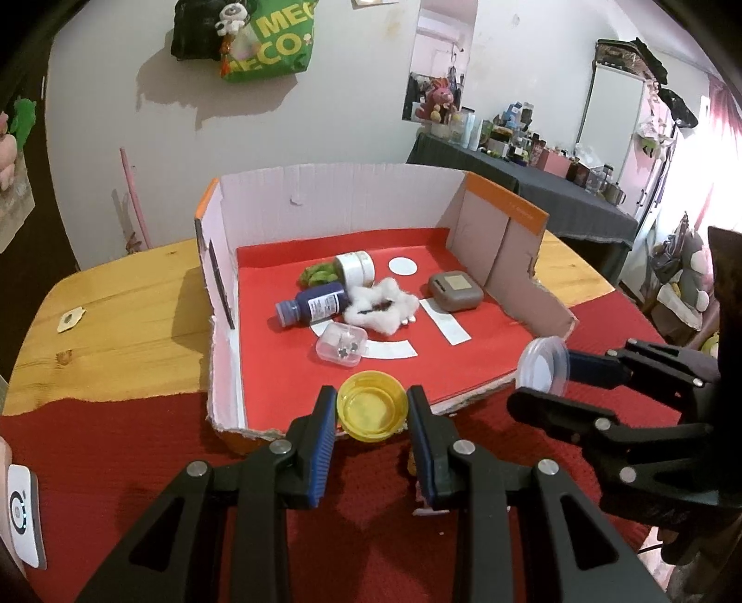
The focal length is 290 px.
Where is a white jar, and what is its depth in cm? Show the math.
Position in the image: (355, 268)
Endpoints: (339, 273), (374, 265)
Apparent size = √((374 − 339)² + (273 − 265)²) = 36 px
Real size ≈ 3.4 cm
Depth = focal length × real size ÷ apparent size = 290 × 3.4 ÷ 36 = 27.4 cm
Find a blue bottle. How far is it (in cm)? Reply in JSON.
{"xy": [316, 306], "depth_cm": 22.7}
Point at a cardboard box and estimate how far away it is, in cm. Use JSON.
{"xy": [334, 204], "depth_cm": 27.8}
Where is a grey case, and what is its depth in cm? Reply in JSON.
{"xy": [455, 291], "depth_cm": 26.4}
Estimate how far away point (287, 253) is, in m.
0.29
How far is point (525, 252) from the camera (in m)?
0.25
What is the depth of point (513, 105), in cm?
100.6
